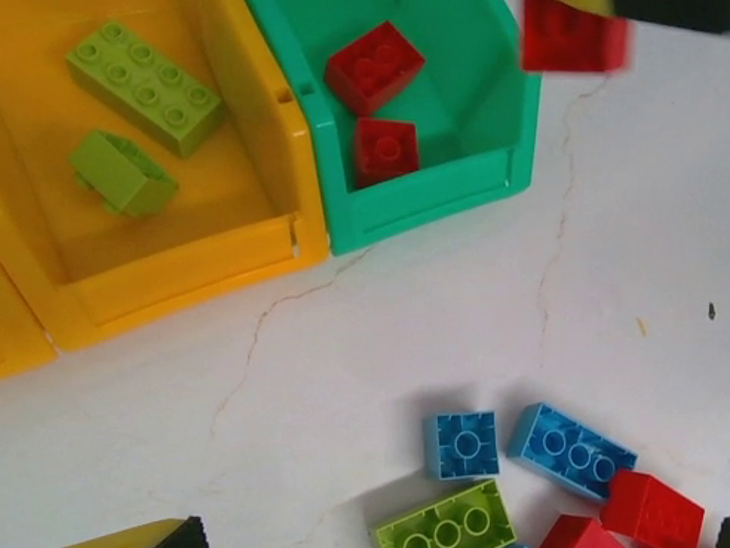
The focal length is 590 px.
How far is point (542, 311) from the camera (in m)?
0.34
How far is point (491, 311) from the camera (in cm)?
33.4
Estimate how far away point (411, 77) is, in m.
0.33
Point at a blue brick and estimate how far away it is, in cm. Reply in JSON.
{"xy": [462, 444], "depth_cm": 29.2}
